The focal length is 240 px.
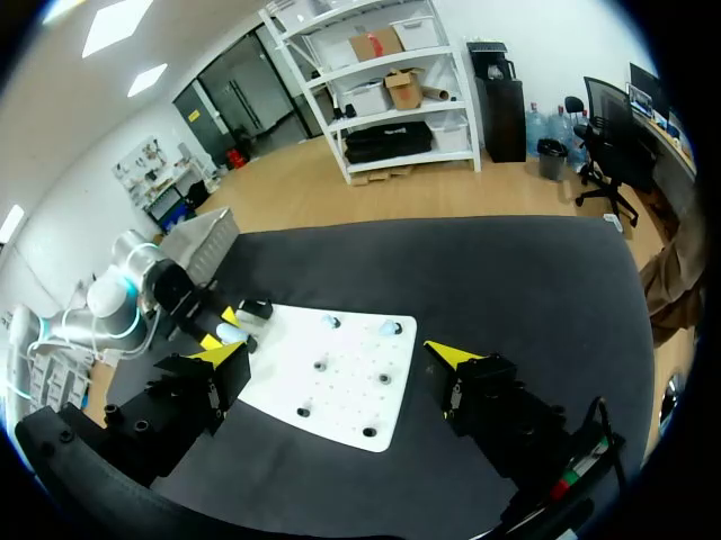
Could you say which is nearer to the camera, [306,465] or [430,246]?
[306,465]

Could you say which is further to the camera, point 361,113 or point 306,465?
point 361,113

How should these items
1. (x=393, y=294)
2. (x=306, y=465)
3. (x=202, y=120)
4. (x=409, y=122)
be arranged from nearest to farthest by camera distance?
(x=306, y=465) → (x=393, y=294) → (x=409, y=122) → (x=202, y=120)

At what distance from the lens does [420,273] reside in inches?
12.35

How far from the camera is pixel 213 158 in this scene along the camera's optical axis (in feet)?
12.79

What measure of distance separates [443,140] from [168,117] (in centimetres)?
460.7

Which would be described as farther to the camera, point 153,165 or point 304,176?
point 153,165

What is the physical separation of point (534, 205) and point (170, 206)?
4.61m

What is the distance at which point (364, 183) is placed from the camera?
1968mm

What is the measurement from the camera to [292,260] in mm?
434

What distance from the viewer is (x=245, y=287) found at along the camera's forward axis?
0.44 m

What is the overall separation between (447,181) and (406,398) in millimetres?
1731

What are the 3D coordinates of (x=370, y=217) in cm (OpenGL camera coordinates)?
(17.4, 31.7, -165.3)

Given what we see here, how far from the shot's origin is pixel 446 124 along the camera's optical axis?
146.0 cm

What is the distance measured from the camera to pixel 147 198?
277.4 cm

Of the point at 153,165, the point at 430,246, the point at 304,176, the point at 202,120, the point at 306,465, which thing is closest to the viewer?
the point at 306,465

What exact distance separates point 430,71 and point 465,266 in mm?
1919

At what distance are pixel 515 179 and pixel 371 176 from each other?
3.926 ft

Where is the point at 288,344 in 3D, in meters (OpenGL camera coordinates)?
(-0.077, -0.112, -0.307)

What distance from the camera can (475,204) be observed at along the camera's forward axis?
53.42 inches

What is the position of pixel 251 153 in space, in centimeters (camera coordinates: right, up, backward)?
(-171.0, 200.5, -381.3)

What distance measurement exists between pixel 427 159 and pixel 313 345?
1.80 m

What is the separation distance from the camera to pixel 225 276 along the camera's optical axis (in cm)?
48.9
